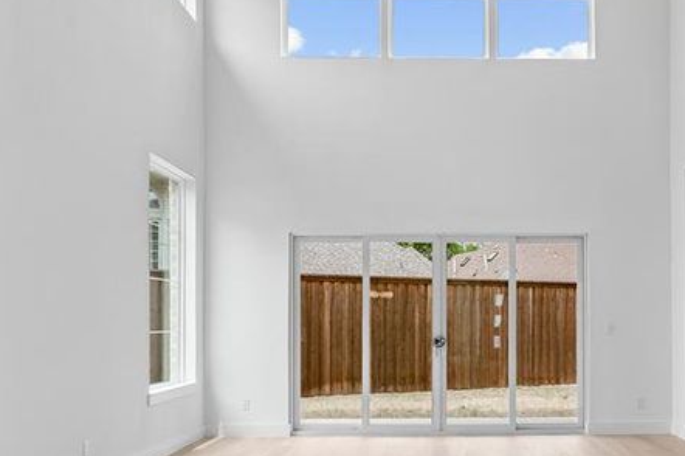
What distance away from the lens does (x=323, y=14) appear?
813 centimetres

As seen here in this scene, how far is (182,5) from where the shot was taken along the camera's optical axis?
7.49m

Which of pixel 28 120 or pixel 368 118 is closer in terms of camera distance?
pixel 28 120

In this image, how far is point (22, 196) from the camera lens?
15.0 ft

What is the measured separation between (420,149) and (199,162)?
2.20m

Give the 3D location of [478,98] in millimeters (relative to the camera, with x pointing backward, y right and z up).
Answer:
(-7694, 1415, 1321)

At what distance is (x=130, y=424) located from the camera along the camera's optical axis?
19.2 ft

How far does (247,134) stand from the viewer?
795 centimetres

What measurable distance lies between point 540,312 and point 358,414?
2.16m

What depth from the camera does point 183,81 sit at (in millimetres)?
7379

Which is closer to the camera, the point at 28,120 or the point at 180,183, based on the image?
the point at 28,120

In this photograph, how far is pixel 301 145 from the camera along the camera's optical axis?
7.88 meters

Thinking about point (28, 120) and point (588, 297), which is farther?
point (588, 297)

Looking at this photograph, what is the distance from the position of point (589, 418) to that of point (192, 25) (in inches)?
216

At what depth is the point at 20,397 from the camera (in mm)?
4406

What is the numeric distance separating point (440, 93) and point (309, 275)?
2315 millimetres

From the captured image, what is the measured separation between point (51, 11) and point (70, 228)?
4.31ft

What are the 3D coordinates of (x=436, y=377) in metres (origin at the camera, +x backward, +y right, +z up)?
(-7.51, 0.97, -1.55)

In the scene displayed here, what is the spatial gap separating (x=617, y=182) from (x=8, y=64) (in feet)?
17.8

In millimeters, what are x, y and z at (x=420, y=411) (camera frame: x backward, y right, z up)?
(-7563, 818, -1915)

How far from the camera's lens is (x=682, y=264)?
22.6ft
